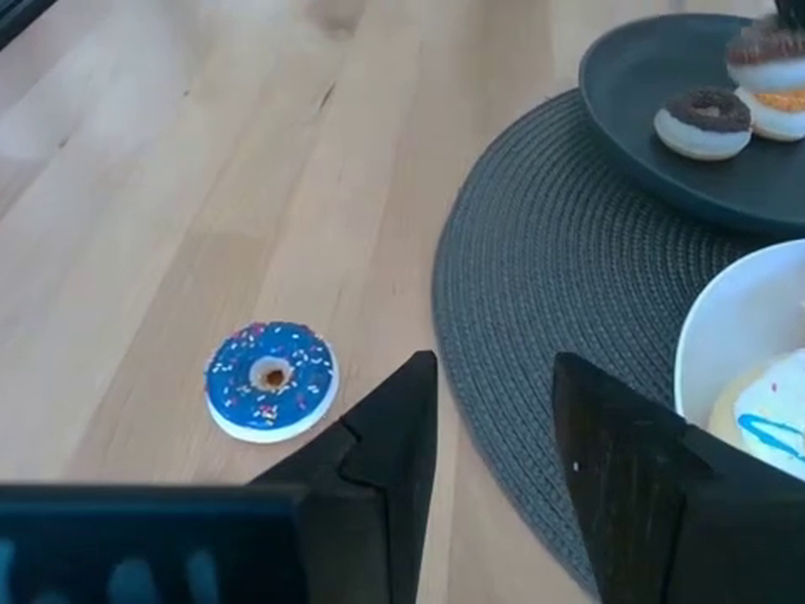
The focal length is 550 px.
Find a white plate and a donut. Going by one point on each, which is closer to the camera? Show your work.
White plate: at (743, 326), depth ≈ 22.9 cm
Donut: at (270, 369), depth ≈ 20.4 cm
Comparison: 20.4 < 22.9
Closer: donut
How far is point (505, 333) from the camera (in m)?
0.233
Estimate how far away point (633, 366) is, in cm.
22.3
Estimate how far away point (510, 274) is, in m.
0.252
